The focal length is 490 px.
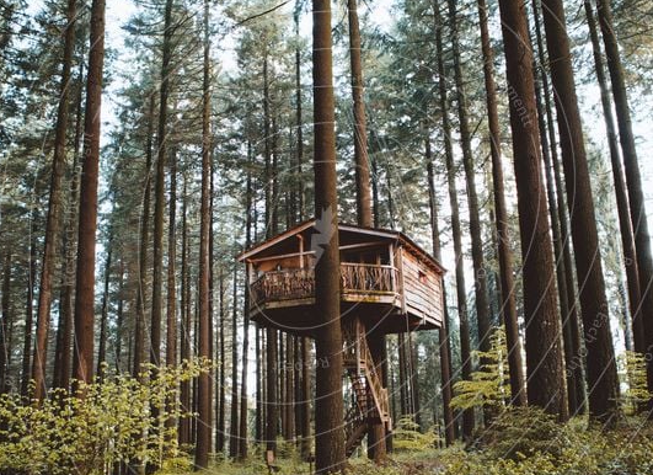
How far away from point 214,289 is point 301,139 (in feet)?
45.1

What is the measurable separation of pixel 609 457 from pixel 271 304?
1010 centimetres

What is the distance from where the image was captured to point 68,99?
1448 cm

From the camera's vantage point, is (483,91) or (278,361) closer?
(483,91)

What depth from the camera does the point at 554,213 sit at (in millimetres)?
18395

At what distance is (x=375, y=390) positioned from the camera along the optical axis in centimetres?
1486

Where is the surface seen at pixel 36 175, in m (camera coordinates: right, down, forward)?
(-10.72, -2.25, 18.06)

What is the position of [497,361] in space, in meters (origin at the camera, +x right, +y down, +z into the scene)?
(5.55, 4.04, 15.60)

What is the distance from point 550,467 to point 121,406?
5480 mm

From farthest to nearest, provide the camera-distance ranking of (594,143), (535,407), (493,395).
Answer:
(594,143) → (493,395) → (535,407)

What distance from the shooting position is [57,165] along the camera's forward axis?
45.6 feet

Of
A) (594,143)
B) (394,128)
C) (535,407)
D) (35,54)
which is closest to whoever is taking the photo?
(535,407)

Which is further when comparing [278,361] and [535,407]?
[278,361]

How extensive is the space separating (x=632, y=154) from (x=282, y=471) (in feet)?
50.0

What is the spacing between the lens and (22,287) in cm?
2521

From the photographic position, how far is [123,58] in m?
21.8

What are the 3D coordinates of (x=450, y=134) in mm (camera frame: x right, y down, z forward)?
(5084, -4154, 20400)

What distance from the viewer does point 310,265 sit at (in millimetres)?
15089

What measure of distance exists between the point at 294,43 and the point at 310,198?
25.4ft

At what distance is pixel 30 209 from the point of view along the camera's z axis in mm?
19472

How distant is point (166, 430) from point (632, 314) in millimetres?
14804

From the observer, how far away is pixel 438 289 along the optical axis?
18964mm

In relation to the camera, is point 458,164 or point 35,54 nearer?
point 35,54
